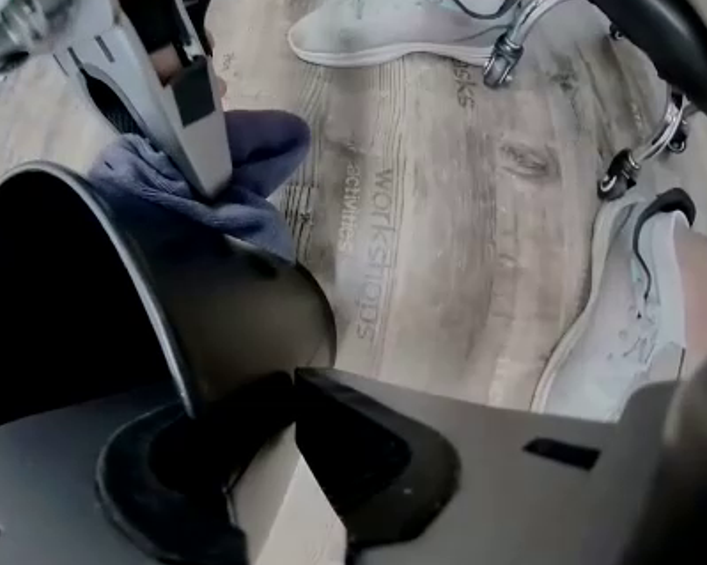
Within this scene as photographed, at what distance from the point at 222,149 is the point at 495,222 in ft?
0.965

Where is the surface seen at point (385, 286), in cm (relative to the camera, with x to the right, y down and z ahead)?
(3.5, 0.4, 30.1)

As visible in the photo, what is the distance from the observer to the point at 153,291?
2.30 inches

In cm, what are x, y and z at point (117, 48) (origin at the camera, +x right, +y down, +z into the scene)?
(-6.8, -7.3, 4.1)

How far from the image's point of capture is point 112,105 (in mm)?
82

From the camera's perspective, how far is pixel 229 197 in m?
0.132

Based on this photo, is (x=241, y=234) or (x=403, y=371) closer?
(x=241, y=234)

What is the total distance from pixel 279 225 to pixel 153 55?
0.111 metres

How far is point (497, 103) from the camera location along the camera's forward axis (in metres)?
0.296

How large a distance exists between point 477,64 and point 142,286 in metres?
0.434

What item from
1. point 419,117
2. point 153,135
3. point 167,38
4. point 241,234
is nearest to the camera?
point 167,38

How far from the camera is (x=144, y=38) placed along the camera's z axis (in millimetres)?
47

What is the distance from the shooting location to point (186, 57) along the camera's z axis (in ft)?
0.213

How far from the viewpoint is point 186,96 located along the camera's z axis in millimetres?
71

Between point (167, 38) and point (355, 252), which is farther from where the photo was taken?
point (355, 252)

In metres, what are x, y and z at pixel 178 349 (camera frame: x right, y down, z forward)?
(-0.044, 0.019, 0.060)

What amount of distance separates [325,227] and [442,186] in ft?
0.464

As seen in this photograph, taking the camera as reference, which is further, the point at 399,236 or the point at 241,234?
the point at 399,236

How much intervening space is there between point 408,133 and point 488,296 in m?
0.205

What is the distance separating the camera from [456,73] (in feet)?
0.969

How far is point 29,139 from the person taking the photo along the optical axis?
11.45 inches

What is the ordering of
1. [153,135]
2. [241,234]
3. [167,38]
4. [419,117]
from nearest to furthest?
1. [167,38]
2. [153,135]
3. [241,234]
4. [419,117]

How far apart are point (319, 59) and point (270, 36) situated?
0.113 m
